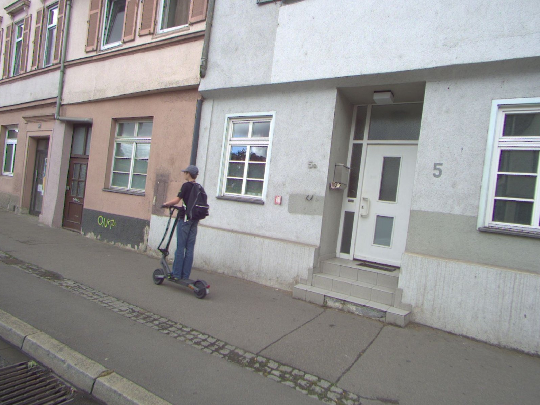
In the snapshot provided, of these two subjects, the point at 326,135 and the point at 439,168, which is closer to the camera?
the point at 439,168

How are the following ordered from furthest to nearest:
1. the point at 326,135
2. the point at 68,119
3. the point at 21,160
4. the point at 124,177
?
the point at 21,160
the point at 68,119
the point at 124,177
the point at 326,135

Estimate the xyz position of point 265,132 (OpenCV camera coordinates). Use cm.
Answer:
(-8, -137, 682)

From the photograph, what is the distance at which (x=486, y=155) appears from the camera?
451 centimetres

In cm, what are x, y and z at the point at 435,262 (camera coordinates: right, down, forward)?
(227, 78, 455)

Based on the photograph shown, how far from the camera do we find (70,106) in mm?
9659

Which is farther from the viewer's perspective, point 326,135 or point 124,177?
point 124,177

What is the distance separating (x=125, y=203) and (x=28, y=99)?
21.0 ft

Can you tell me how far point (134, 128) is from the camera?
8414 mm

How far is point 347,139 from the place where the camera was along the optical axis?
6226mm

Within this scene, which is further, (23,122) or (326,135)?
(23,122)

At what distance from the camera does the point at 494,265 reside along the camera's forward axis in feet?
14.3

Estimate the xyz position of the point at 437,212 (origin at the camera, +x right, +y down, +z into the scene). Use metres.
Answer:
(2.38, 0.14, 4.75)

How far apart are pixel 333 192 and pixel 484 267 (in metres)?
2.49

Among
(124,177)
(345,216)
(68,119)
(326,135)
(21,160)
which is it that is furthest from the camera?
(21,160)

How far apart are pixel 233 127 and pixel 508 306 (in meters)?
5.37

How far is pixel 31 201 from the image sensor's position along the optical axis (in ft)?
36.7

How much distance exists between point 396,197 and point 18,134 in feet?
40.8

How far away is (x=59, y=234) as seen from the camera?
28.8 feet

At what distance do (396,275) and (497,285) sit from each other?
5.12 feet

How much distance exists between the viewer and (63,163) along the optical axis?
386 inches

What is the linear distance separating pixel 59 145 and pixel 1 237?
3340 mm

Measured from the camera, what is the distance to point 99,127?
8.94m
